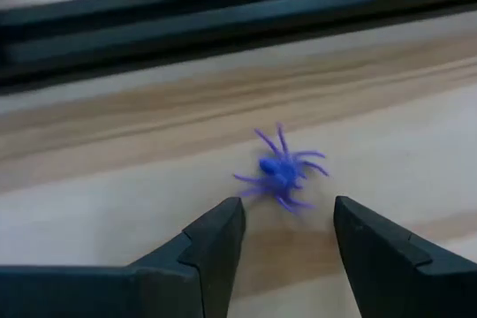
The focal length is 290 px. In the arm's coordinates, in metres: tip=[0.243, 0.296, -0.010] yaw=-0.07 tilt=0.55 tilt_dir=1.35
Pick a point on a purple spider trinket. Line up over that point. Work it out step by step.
Purple spider trinket: pixel (282, 167)
Going straight down, the gripper lands at: (291, 211)
Gap right in the image: about -0.003 m
Gap up in the image: about 0.017 m
Image right, in the arm's axes = (cos(yaw), sin(yaw)) = (cos(-0.07), sin(-0.07)) = (0.998, -0.070)
Image up, in the arm's axes = (-sin(yaw), cos(yaw)) = (0.070, 0.998)
Move = gap right * image right + gap up * image up = -0.003 * (0.998, -0.070) + 0.017 * (0.070, 0.998) = (-0.002, 0.017) m
Target = tip + move = (0.243, 0.296) + (-0.002, 0.017) = (0.241, 0.313) m
Distance to move = sqrt((-0.002)^2 + 0.017^2) = 0.017 m
Lined up to begin with (within 0.02 m)? 0.017 < 0.02, so yes
